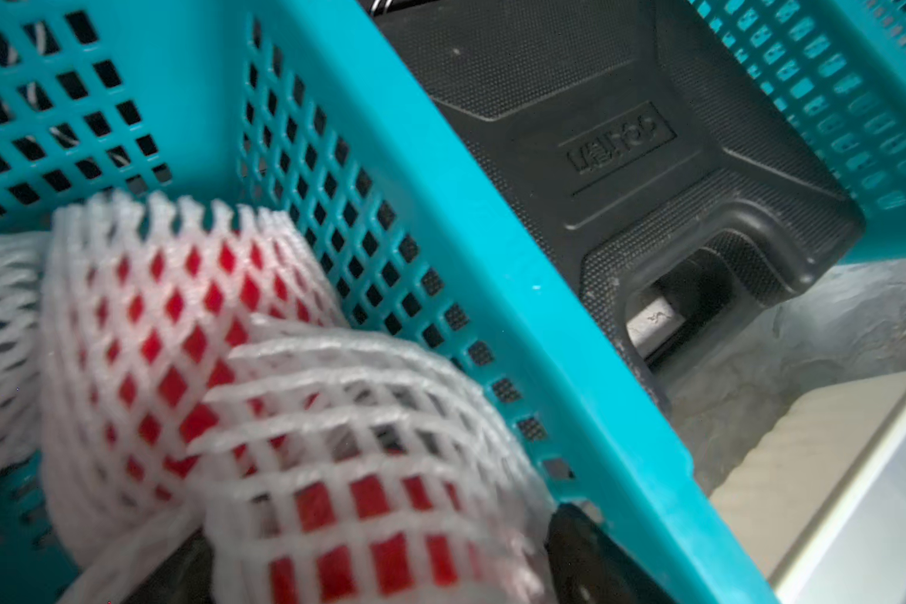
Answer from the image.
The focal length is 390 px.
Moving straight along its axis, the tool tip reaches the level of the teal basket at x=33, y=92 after 7.1 cm.
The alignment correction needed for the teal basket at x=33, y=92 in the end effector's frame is 11.2 cm left and 8.8 cm up.
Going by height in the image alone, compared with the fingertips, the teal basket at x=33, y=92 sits higher.
